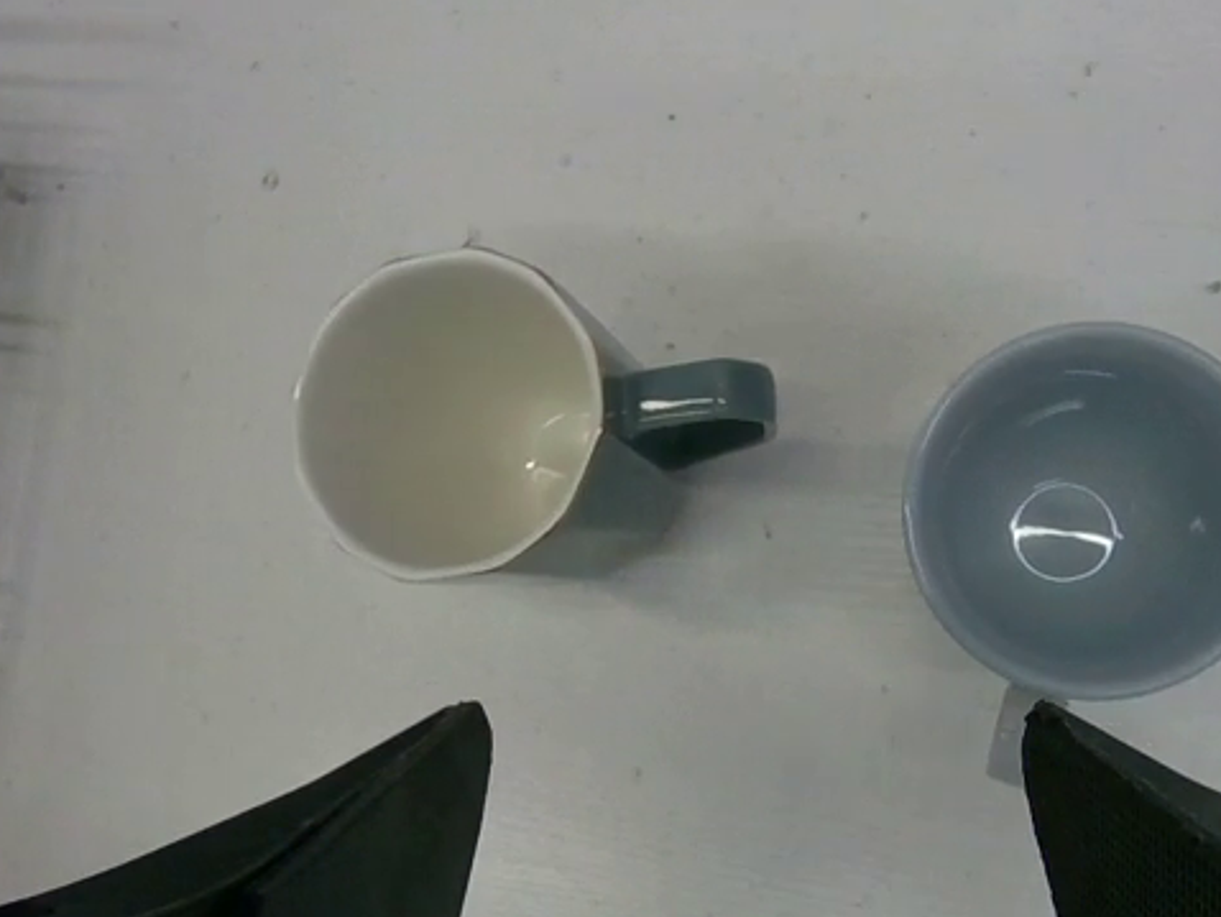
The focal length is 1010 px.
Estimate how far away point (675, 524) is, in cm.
34.7
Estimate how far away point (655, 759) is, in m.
0.34
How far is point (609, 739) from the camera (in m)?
0.35
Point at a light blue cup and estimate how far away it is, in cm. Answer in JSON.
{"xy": [1099, 499], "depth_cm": 29.4}
